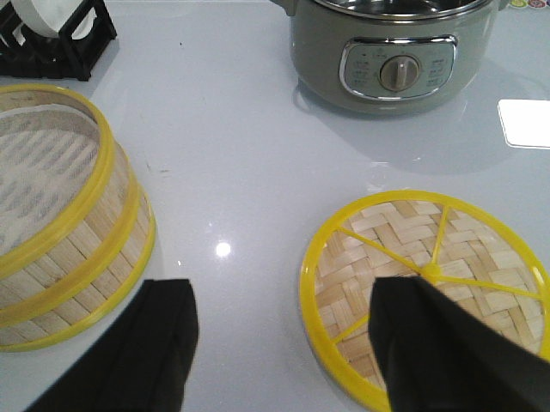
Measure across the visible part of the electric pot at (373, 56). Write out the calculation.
Physical size ≈ 21.9 cm
Edge pixels: (292, 57), (482, 57)
Size in pixels = 482 - 292 = 190 px
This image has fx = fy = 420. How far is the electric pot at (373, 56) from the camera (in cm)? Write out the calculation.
Depth = focal length × physical size / size in pixels = 420 × 21.9 / 190 = 48.4 cm
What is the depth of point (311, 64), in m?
0.504
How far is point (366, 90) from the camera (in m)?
0.475
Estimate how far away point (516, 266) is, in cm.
37.7
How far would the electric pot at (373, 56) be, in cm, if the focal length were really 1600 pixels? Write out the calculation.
Depth = focal length × physical size / size in pixels = 1600 × 21.9 / 190 = 184.4 cm
